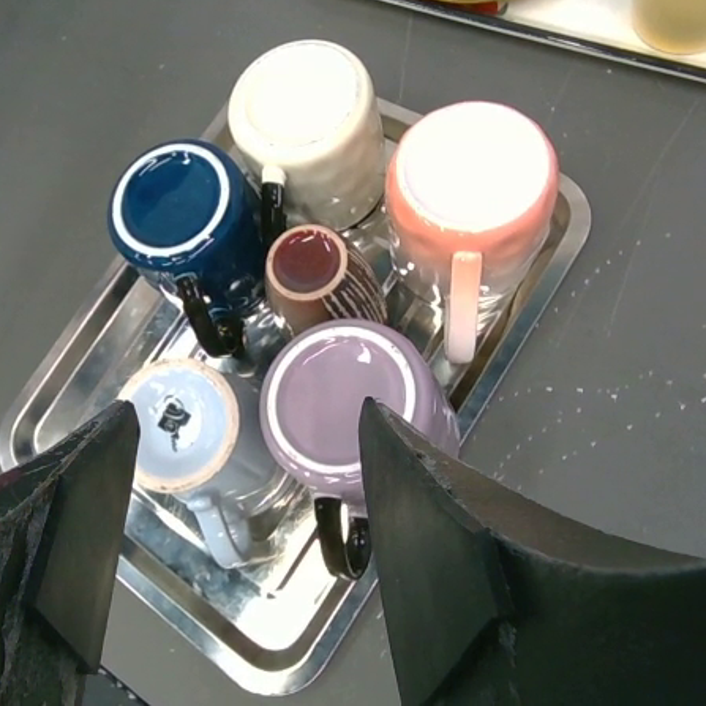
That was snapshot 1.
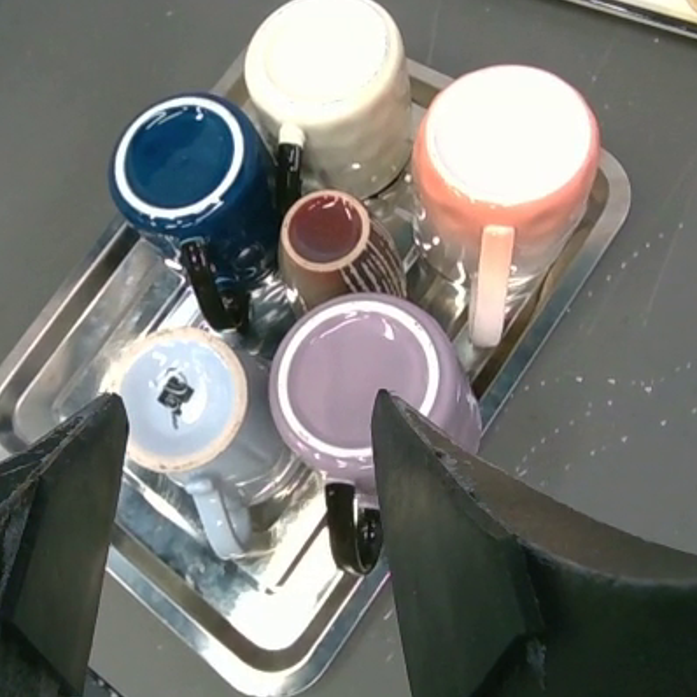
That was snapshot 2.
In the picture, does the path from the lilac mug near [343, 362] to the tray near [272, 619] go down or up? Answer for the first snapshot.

down

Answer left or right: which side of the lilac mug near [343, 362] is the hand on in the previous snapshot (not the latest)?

left

